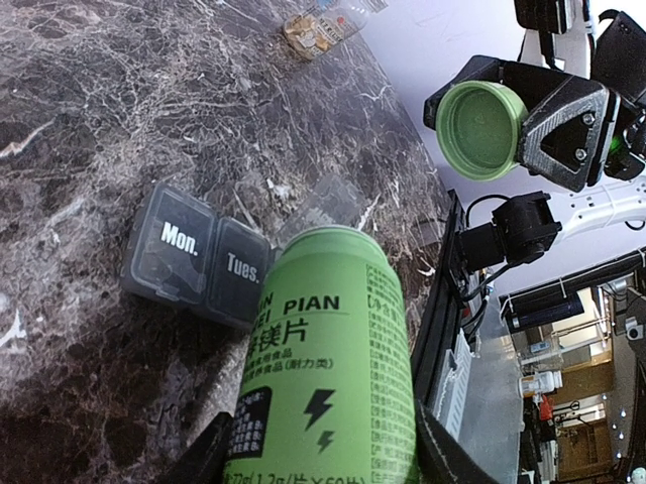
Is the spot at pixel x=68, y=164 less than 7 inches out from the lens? Yes.
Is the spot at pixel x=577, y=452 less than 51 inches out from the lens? No.
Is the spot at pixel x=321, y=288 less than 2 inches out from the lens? No.
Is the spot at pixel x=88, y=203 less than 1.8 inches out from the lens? No.
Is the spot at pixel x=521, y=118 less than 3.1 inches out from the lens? No.
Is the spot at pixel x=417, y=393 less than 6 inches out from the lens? No.
